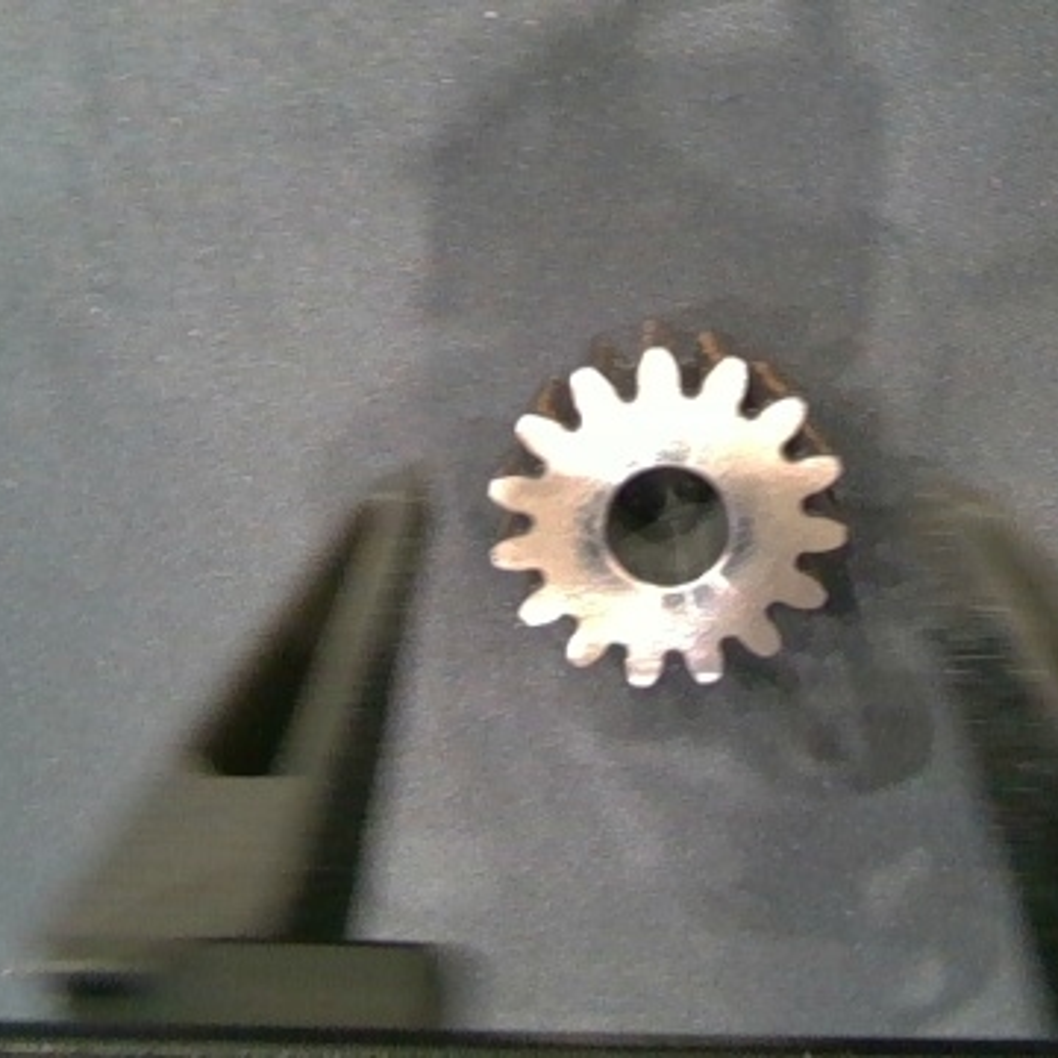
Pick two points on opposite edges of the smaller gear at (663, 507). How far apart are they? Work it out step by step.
Real size ≈ 3.8 cm
Endpoints: (594, 369), (727, 635)
Size in pixels = √((727 − 594)² + (635 − 369)²) = 297 px
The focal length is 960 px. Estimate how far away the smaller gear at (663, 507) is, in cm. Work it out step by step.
Distance = focal length × real size ÷ size in pixels = 960 × 3.8 ÷ 297 = 12.3 cm
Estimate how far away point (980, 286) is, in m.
0.13
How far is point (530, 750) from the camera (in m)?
0.15
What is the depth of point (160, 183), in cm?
12.8
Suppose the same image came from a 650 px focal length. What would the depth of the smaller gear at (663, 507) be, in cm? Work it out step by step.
Distance = focal length × real size ÷ size in pixels = 650 × 3.8 ÷ 297 = 8.3 cm
